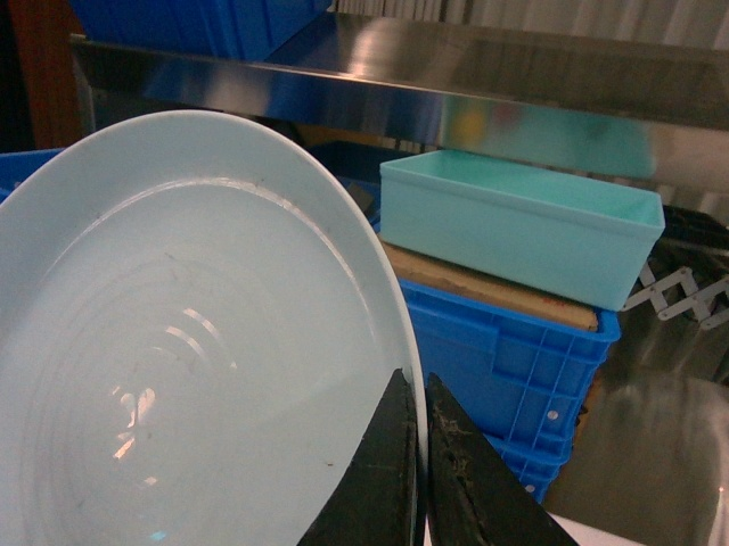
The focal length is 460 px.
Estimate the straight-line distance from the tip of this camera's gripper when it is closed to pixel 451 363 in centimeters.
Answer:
42.6

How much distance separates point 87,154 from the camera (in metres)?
0.14

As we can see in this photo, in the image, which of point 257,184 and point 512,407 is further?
point 512,407

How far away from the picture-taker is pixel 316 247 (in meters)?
0.12

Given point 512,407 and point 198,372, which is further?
point 512,407

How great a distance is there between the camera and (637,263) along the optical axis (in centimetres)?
46.7

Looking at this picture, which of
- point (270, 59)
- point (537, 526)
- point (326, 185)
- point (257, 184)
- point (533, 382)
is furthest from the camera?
point (270, 59)

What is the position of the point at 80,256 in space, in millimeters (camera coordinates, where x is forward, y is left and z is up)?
(151, 97, 8)

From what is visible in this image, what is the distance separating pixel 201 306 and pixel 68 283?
2.07 inches

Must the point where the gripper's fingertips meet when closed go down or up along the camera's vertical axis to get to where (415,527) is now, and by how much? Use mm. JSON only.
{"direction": "down", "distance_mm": 22}

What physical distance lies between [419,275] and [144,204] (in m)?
0.41

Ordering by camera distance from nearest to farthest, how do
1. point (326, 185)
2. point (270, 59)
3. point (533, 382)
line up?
point (326, 185) < point (533, 382) < point (270, 59)

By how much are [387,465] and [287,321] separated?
0.06m

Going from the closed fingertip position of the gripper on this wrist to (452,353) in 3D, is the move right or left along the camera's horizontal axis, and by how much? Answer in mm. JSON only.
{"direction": "right", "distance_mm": 81}

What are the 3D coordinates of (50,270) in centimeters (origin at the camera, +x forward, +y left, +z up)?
(15.2, 10.7, 0.4)

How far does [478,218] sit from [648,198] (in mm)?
272

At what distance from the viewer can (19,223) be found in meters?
0.14

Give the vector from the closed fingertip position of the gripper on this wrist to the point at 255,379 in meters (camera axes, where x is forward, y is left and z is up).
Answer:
(0.021, 0.040, -0.003)

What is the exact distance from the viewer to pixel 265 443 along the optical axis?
11.6cm

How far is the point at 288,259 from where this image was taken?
0.407 ft

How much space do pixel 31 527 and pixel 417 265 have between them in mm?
475

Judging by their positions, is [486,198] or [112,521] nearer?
[112,521]

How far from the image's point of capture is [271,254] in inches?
5.01

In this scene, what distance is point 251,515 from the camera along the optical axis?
11.0cm

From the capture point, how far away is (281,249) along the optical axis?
0.13 m

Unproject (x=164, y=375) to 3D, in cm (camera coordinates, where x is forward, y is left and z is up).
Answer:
(13.2, 6.0, -2.7)

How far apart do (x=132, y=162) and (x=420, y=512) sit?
127 millimetres
